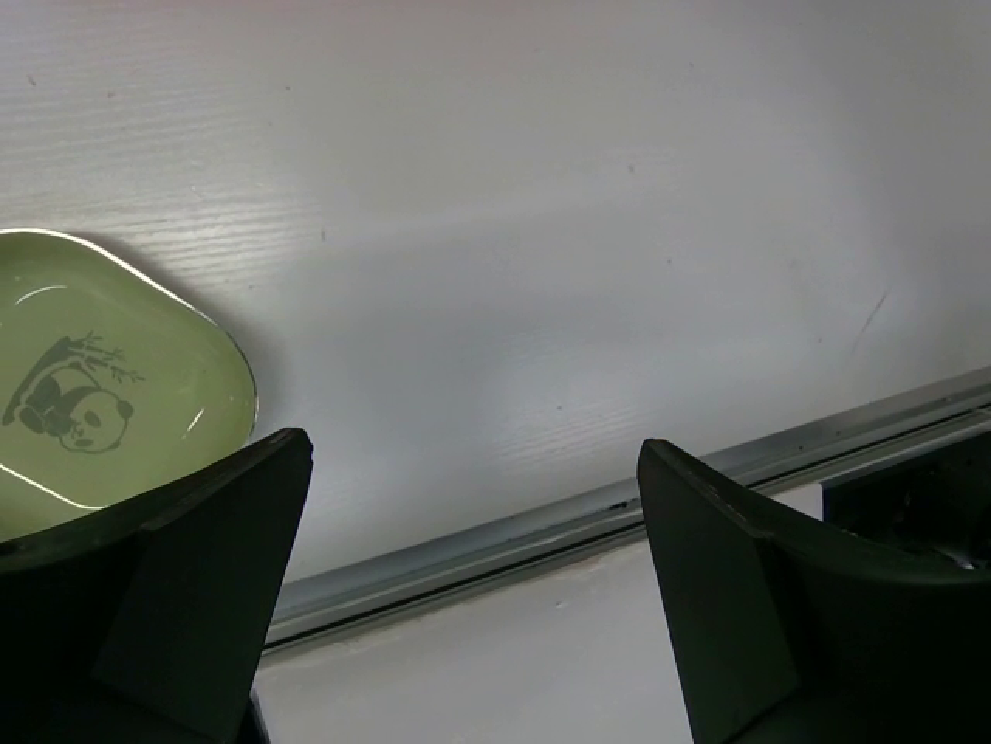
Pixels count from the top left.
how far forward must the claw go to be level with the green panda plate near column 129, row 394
99 millimeters
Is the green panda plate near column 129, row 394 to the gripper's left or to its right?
left
